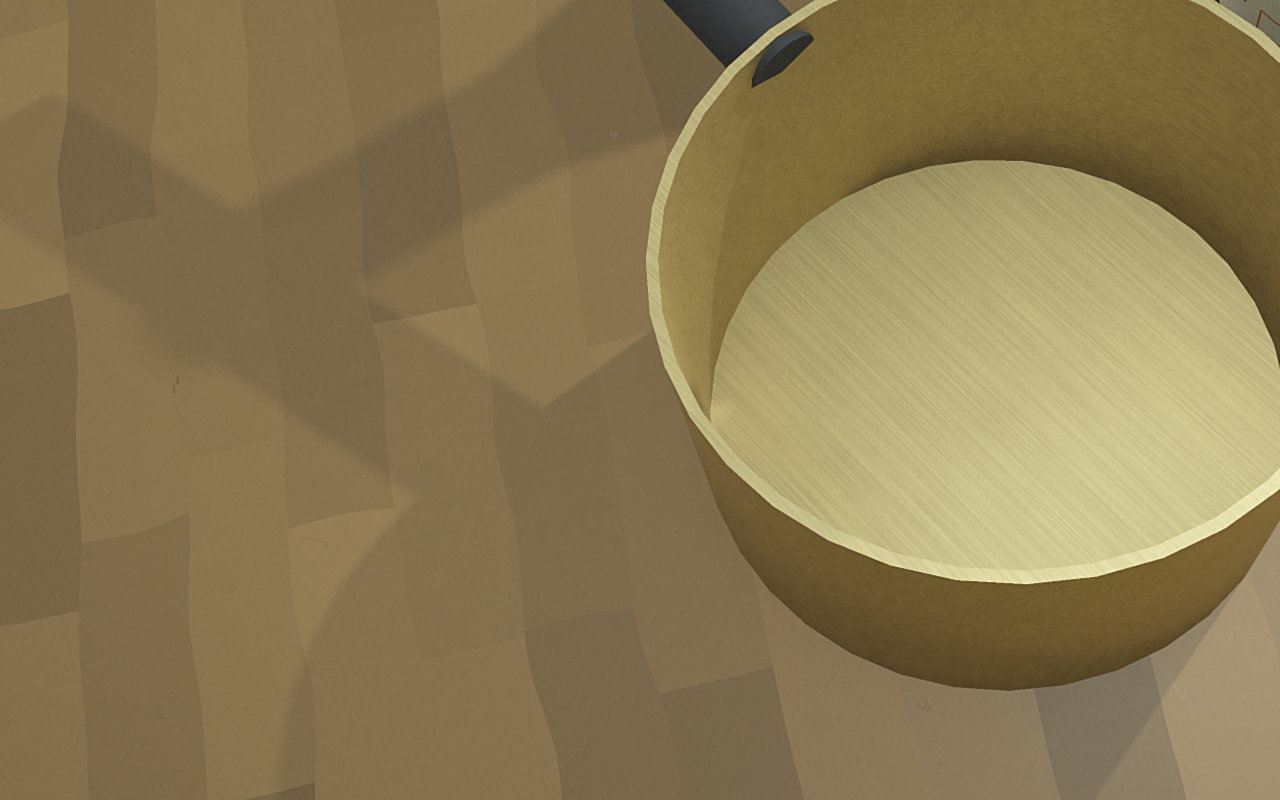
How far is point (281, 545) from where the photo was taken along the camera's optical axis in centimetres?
52.1

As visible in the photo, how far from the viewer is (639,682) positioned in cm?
48.8

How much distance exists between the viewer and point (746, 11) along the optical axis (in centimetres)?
45.8

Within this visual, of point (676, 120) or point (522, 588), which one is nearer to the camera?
point (522, 588)

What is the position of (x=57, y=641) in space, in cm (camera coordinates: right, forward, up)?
(-16.9, 51.9, -7.0)

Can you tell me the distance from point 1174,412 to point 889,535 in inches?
3.39

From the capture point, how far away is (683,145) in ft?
1.46

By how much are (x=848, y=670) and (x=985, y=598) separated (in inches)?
3.52

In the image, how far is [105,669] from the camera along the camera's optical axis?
20.18 inches

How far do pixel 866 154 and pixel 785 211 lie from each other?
0.096ft

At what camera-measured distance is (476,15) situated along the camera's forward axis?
59.1 cm

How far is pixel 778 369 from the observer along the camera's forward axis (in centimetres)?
51.6

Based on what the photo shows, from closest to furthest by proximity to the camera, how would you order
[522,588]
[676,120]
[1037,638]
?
[1037,638], [522,588], [676,120]

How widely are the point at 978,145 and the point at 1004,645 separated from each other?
0.545 feet

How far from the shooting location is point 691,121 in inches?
17.62

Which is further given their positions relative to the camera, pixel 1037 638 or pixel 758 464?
pixel 758 464

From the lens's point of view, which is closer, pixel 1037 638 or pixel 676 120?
pixel 1037 638

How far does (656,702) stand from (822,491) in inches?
2.93

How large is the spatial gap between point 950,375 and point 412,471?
0.520 ft

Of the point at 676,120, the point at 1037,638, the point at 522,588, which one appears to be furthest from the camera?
the point at 676,120

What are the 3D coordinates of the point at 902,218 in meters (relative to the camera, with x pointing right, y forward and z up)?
(0.078, 0.531, 0.054)

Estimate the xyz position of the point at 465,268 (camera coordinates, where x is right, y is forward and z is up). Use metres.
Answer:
(-0.054, 0.551, 0.041)

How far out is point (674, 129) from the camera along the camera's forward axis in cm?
56.1
